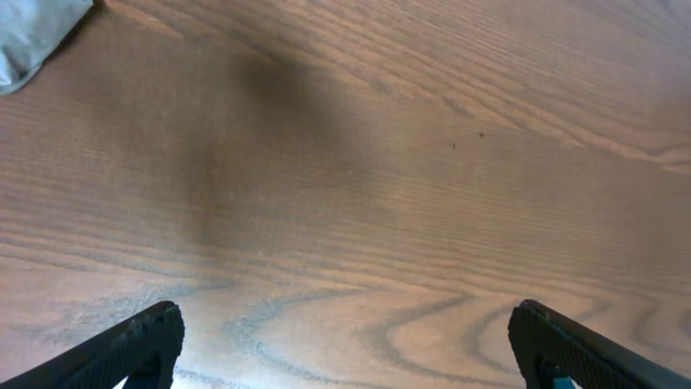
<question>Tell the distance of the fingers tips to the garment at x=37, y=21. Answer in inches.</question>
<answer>9.9</answer>
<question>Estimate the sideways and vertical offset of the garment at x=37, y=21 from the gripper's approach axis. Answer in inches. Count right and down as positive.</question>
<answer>[-7.2, -2.9]</answer>
